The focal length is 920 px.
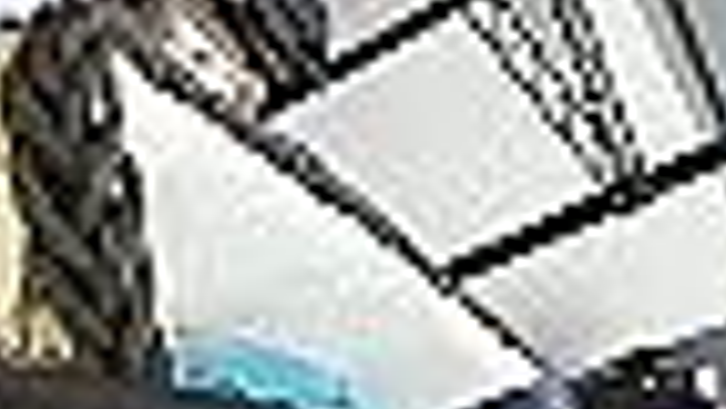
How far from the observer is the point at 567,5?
975 millimetres

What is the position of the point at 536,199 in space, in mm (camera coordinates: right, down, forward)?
(282, -7, 1482)

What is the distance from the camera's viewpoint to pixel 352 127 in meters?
1.312

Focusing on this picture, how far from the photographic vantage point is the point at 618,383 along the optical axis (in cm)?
195.5

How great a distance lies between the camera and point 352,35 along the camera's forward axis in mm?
1165

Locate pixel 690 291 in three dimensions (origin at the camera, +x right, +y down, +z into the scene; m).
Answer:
(0.645, 0.170, 1.765)

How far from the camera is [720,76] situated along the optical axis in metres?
1.220

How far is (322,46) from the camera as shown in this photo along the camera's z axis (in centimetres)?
110.1

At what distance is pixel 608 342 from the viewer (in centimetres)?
191.4

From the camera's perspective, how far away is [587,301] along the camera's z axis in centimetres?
176.5

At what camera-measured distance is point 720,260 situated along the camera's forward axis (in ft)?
5.530

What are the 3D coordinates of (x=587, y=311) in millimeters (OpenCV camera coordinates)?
(449, 213, 1794)
